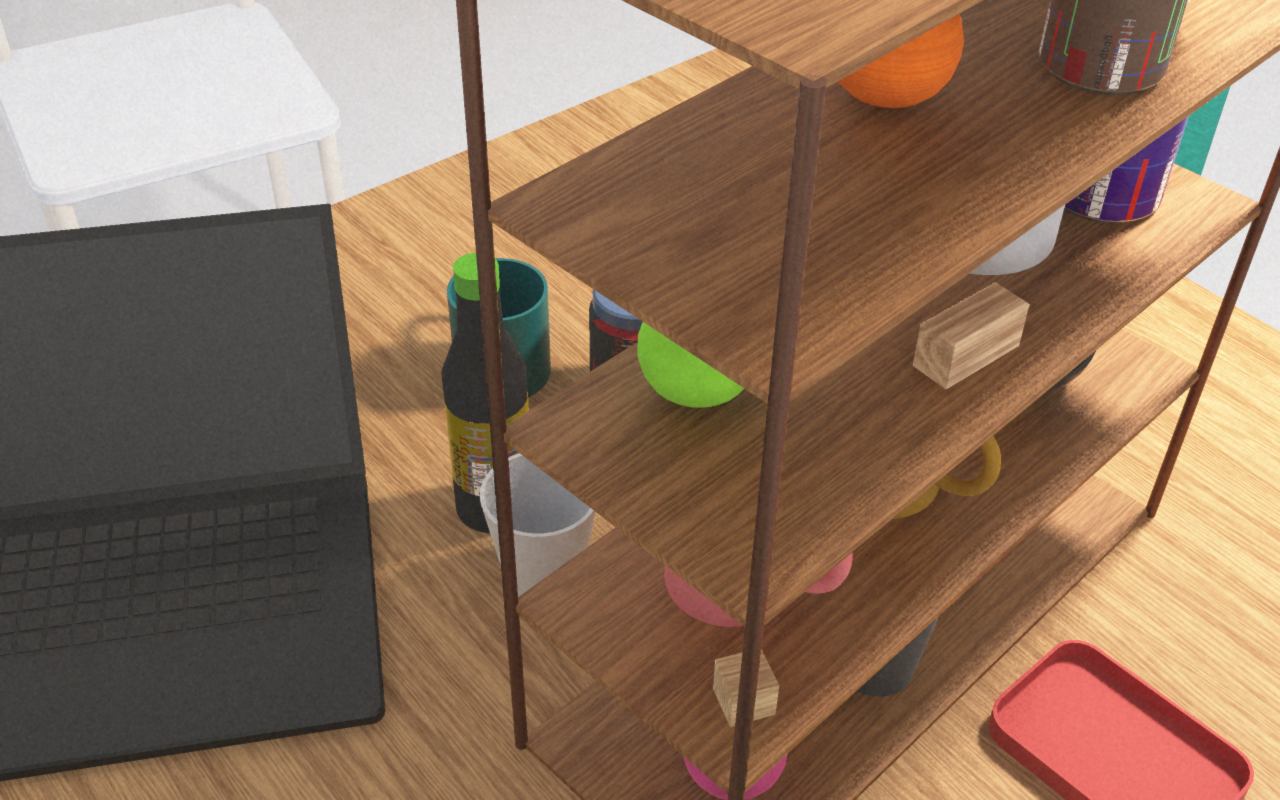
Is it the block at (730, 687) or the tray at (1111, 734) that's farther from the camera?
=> The tray is the farther one.
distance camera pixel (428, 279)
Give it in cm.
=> Around 131 cm.
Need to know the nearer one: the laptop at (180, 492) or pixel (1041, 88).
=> pixel (1041, 88)
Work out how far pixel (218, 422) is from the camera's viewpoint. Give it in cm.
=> Looks like 109 cm.
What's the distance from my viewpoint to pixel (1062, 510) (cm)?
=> Its depth is about 111 cm.
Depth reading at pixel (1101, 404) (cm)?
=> The depth is 99 cm.
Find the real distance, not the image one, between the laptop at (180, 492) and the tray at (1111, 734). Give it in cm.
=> Roughly 70 cm.
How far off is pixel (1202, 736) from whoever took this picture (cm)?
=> Somewhere near 95 cm.
